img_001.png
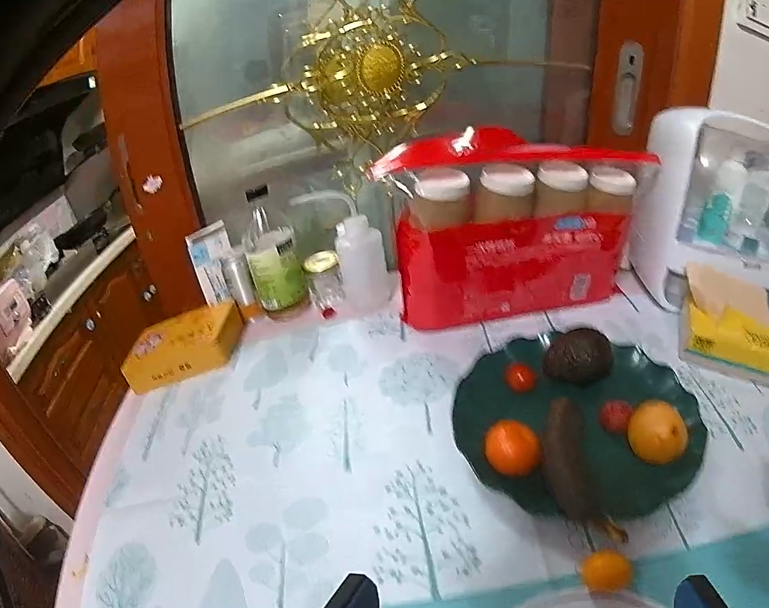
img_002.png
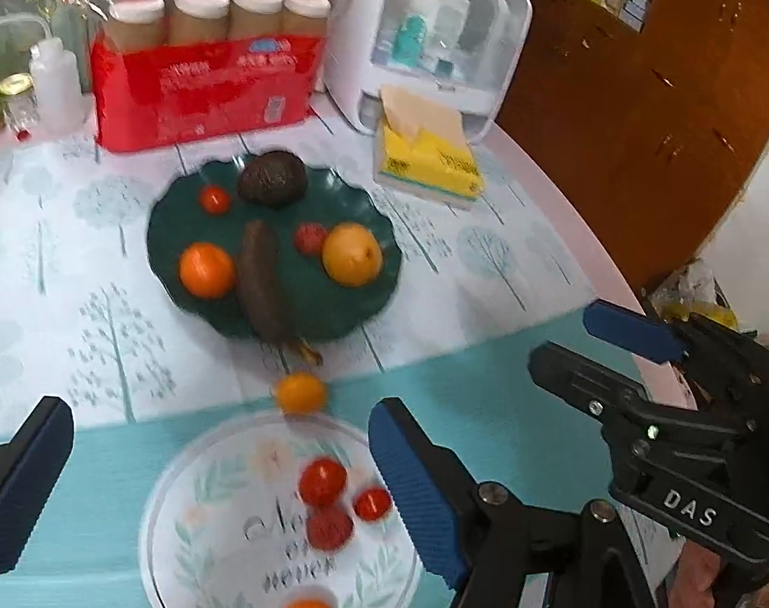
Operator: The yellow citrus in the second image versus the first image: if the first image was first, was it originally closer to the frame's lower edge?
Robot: yes
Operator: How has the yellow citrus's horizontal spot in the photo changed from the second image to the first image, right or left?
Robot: right
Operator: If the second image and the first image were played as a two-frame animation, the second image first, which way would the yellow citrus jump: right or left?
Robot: right
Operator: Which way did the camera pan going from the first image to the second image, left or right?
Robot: right
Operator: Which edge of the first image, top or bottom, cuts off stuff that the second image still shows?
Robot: bottom
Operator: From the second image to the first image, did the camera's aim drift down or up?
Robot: up
